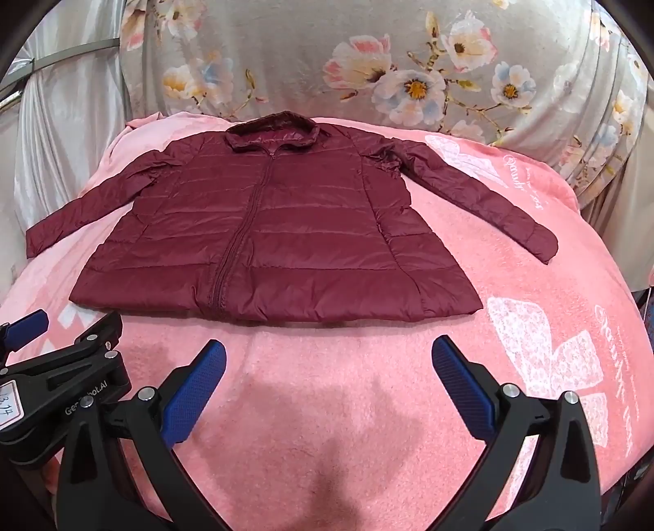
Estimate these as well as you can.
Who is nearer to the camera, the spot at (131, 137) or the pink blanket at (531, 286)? the pink blanket at (531, 286)
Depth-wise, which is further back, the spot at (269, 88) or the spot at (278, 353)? the spot at (269, 88)
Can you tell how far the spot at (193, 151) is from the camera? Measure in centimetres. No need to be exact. 50 centimeters
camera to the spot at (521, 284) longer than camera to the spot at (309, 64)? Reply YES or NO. NO
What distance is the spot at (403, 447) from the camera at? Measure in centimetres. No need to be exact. 15 centimeters
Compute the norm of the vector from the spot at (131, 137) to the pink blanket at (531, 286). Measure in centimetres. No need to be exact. 102 centimeters
